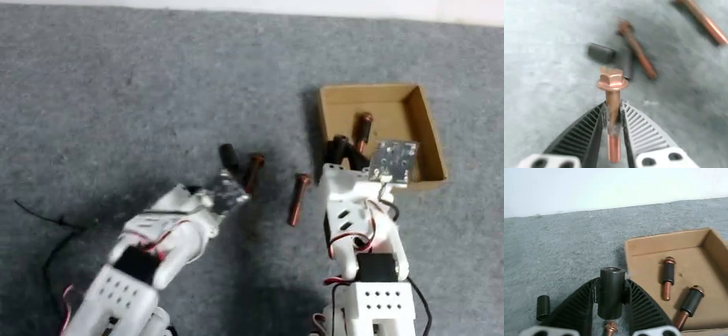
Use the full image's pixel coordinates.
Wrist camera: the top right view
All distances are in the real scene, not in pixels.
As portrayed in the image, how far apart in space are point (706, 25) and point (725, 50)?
0.105 ft

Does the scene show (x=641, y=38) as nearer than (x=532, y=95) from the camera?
Yes

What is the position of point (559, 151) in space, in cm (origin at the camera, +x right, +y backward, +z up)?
(-2.8, -8.1, -3.3)

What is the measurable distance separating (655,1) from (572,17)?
4.89 inches

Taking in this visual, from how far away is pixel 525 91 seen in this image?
0.252 metres

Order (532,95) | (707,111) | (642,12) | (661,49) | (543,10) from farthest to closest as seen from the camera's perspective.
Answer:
1. (543,10)
2. (532,95)
3. (642,12)
4. (661,49)
5. (707,111)

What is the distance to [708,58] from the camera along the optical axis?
16.7cm

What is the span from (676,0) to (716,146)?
160 mm

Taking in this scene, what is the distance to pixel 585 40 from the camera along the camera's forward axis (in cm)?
23.4

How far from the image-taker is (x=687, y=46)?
0.178 meters

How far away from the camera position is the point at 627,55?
198 mm

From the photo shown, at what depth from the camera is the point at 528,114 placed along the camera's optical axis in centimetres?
23.8

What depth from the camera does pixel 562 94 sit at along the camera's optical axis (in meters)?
0.224

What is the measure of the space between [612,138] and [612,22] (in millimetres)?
159

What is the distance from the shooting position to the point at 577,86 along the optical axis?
0.717 ft

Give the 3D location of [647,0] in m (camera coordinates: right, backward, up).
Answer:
(0.040, -0.210, 0.105)

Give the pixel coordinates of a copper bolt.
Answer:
(612, 83)
